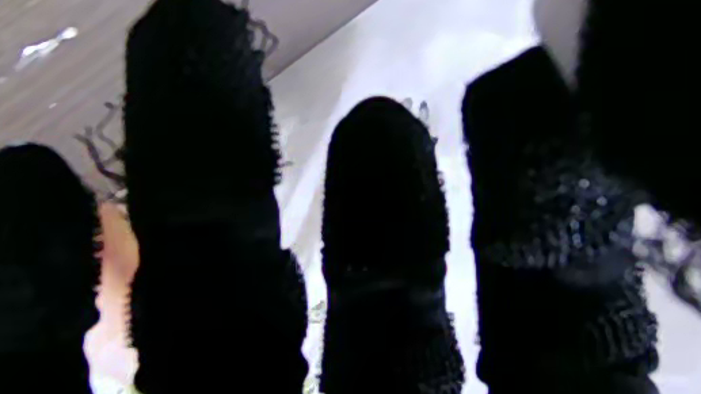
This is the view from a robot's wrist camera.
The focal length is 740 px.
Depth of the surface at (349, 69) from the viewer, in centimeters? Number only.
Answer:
52.7
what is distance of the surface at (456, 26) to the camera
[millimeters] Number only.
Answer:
547
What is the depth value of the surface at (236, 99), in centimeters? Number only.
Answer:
9.1
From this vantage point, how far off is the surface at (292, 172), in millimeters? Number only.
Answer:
516
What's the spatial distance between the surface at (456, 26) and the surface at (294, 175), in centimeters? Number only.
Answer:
16.5
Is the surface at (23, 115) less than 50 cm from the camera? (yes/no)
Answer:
yes
